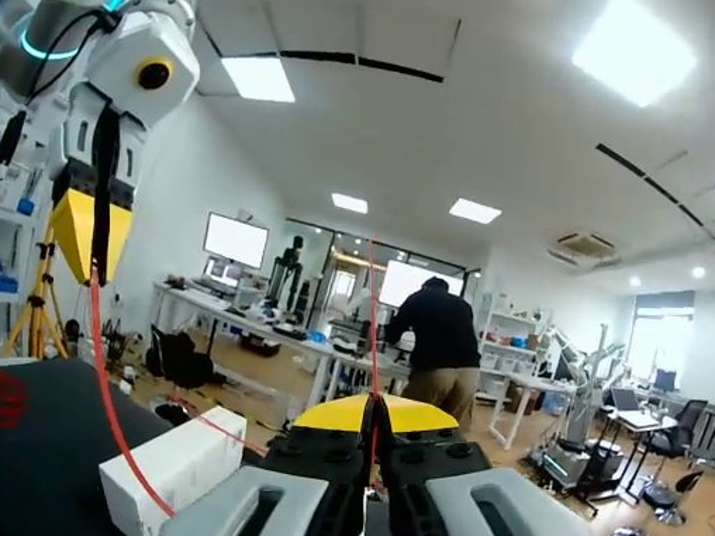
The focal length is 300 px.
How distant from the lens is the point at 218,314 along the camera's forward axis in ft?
6.338

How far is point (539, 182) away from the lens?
2.372 m

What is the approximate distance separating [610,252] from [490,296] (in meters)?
2.017

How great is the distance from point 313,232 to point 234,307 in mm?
3655

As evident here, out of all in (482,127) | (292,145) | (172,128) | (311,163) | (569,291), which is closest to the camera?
(482,127)

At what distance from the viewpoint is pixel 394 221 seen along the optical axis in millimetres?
5080

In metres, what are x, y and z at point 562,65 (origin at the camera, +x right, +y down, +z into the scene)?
(1.143, -1.169, 1.086)

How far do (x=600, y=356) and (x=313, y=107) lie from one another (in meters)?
3.575

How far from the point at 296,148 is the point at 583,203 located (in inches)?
131.01

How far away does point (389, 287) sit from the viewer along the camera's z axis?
2314 mm

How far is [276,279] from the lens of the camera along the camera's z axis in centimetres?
400.1

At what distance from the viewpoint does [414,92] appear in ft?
6.164

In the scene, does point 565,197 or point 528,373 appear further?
point 528,373

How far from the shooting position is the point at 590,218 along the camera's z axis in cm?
250.9

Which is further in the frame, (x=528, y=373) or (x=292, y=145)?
(x=528, y=373)

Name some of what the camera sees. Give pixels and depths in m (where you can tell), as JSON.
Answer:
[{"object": "white box", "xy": [179, 477], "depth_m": 0.233}, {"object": "tape", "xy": [117, 432]}]

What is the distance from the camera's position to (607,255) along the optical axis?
10.146 feet

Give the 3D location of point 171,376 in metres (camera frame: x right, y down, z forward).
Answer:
(-1.102, 0.627, 1.406)
